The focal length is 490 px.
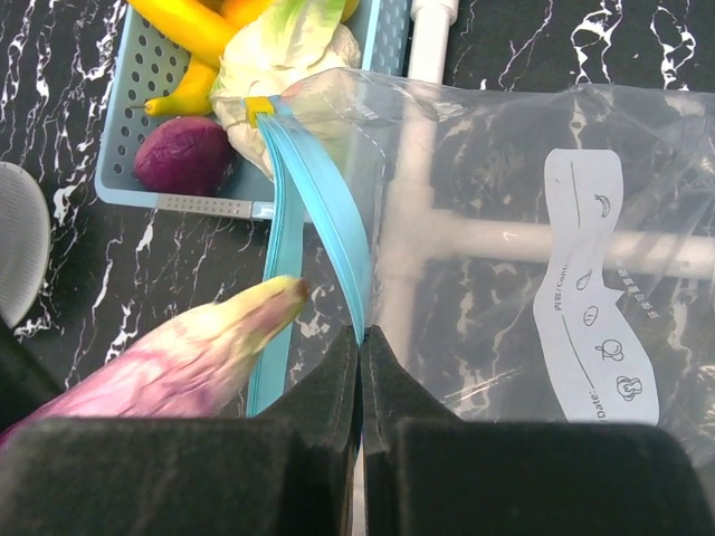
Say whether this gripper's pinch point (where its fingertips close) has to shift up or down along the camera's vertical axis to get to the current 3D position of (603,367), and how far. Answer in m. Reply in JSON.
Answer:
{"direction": "down", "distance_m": 0.039}

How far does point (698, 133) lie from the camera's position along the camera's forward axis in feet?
0.935

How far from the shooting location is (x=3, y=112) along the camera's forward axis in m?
0.555

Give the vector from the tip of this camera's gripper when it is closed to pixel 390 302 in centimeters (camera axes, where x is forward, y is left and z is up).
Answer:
(16.5, -2.1, -0.2)

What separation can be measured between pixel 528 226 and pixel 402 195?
0.270 ft

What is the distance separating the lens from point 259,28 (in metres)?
0.323

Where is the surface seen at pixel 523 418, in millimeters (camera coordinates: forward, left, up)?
(301, -105, -95)

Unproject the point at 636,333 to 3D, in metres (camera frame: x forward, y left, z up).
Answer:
(0.282, -0.165, -0.039)

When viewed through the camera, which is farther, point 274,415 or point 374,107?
point 374,107

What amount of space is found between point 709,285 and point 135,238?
452 millimetres

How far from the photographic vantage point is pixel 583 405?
0.287m

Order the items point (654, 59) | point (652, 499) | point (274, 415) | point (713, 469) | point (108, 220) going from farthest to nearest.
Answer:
point (108, 220) > point (654, 59) > point (713, 469) > point (274, 415) > point (652, 499)

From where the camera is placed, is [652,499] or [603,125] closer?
[652,499]

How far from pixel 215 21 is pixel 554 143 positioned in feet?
0.861

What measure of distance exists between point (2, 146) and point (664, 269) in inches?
25.68

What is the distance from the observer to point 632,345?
11.11 inches

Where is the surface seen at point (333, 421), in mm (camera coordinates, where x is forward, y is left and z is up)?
(78, 4, -25)

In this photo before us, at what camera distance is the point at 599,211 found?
292 mm

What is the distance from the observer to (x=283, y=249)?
16.8 cm

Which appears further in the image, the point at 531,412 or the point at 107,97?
the point at 107,97

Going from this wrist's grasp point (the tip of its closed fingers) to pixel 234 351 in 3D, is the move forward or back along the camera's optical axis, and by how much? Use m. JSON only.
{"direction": "back", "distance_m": 0.023}

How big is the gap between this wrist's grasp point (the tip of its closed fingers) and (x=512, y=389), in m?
0.191

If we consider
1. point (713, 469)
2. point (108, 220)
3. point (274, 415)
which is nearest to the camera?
point (274, 415)

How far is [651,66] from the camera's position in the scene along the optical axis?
0.309m

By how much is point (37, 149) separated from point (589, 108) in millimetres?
541

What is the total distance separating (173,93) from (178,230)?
4.61 inches

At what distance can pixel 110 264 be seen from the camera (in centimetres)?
46.6
